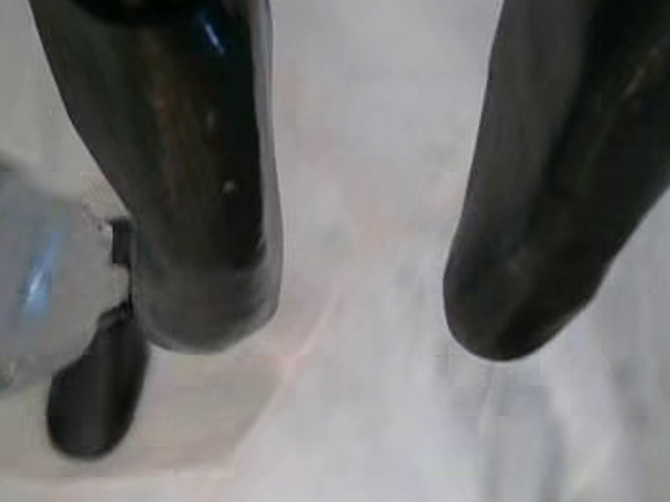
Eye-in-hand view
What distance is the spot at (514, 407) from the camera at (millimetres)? Its depth is about 626 mm.
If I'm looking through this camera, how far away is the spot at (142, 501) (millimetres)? 576 mm.
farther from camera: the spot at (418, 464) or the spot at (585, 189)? the spot at (418, 464)
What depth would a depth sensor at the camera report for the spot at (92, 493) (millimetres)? About 573 mm from the camera.
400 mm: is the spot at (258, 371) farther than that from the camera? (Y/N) Y
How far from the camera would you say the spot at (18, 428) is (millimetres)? Maybe 575 mm.
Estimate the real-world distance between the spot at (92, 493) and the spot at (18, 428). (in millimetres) The distance is about 78 mm.
